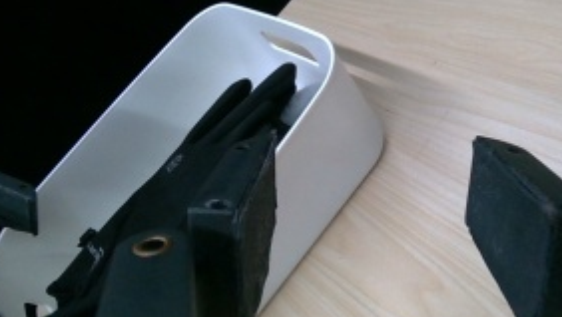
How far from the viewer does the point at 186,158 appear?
11.22 inches

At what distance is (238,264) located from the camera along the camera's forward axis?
0.240 feet

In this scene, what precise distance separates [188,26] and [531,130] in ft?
0.945

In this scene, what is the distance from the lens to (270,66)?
0.402 m

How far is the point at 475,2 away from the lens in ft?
1.101

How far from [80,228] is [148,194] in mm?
154

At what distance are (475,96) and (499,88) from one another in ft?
0.055

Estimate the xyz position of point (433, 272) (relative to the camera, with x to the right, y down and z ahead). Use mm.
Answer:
(90, 67, 250)

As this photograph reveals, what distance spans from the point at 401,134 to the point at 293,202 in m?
0.104

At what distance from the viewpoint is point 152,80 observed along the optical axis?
0.389 meters

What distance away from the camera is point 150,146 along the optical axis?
1.344 feet

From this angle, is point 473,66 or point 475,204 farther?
point 473,66

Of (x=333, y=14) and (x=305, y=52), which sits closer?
(x=305, y=52)

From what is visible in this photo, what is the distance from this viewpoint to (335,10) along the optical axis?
443 mm

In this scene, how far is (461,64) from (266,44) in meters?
0.164

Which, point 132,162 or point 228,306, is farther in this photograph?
point 132,162

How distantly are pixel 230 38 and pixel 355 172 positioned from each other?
0.183 m

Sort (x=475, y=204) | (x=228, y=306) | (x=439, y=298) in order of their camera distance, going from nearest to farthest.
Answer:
1. (x=228, y=306)
2. (x=475, y=204)
3. (x=439, y=298)

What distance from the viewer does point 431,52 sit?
0.336 metres

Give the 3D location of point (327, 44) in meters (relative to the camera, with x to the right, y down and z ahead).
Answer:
(0.028, -0.068, 0.256)

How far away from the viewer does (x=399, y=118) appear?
1.057ft

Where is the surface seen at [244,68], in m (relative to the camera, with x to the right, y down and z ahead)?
(-0.034, -0.087, 0.420)

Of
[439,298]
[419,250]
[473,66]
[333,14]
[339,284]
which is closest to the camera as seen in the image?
[439,298]
